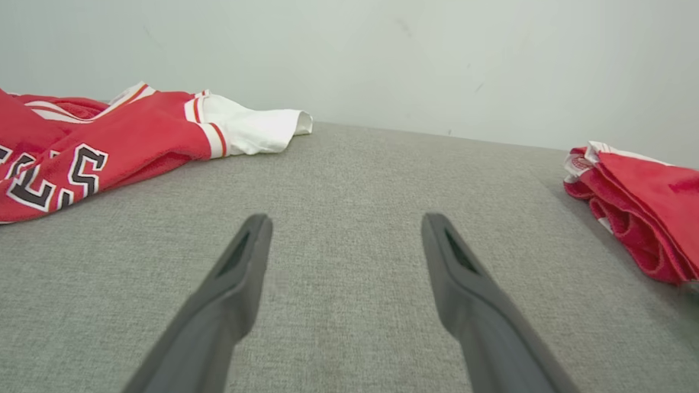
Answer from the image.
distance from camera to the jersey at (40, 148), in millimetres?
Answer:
It's about 255mm away.
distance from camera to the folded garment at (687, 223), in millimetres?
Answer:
It's about 263mm away.
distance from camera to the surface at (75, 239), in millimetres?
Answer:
It's about 223mm away.
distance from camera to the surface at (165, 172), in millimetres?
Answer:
It's about 286mm away.
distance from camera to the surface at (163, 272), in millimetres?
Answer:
It's about 213mm away.
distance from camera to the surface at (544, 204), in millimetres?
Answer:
It's about 328mm away.
